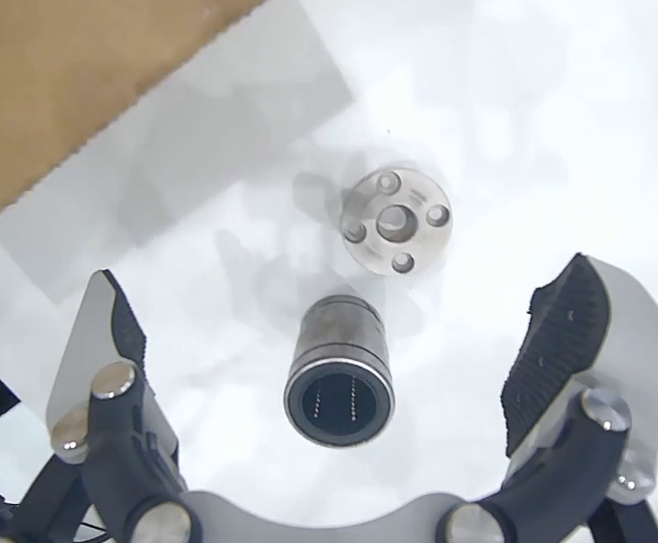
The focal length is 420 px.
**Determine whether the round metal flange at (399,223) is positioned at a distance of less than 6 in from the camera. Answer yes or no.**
no

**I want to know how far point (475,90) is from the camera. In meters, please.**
About 0.21 m from the camera.

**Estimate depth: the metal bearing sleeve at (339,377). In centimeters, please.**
21 cm or so.

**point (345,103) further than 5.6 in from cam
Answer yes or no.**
yes

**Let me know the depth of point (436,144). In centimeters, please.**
That's 22 cm.

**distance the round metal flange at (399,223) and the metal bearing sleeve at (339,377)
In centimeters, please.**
9 cm or so.

